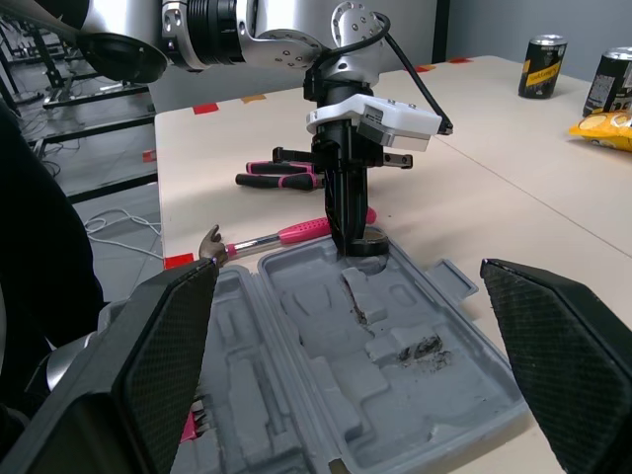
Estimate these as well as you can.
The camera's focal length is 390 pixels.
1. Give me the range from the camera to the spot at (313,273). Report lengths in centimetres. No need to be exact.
34
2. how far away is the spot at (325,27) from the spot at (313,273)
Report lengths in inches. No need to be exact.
8
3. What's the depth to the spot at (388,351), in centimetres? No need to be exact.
26
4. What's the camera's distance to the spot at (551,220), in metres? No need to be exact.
0.37
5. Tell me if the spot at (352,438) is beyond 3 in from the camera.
Yes.
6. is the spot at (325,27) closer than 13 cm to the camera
No.
